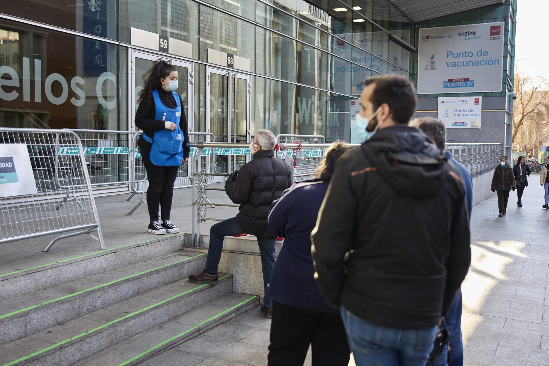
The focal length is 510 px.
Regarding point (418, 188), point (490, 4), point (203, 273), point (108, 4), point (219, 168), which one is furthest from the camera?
point (490, 4)

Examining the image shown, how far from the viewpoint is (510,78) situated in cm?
3478

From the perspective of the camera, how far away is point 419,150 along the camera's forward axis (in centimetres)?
192

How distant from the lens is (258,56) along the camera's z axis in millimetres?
14711

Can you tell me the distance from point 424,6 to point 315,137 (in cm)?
1719

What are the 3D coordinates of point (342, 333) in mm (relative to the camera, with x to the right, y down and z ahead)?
(376, 828, 2812)

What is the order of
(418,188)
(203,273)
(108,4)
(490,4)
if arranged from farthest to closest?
(490,4) → (108,4) → (203,273) → (418,188)

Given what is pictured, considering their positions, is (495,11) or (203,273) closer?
(203,273)

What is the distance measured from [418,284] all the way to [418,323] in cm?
16

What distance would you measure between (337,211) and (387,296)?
1.19 feet

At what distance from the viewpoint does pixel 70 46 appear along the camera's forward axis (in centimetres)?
909

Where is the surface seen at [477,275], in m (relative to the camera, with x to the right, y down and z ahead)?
(2.79, 1.26, 7.02)

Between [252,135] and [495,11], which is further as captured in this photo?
[495,11]

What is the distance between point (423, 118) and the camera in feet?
10.1

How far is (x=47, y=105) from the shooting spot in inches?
342

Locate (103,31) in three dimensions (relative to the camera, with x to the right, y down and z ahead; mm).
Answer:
(-3240, -2858, 9672)

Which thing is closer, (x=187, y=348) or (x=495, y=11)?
(x=187, y=348)

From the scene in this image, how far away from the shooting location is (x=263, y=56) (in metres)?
15.0

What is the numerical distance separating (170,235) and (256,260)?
106 centimetres

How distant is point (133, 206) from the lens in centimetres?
835

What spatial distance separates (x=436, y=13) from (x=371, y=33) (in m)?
5.98

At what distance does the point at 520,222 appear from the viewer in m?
12.8

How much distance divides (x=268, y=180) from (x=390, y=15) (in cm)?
2342
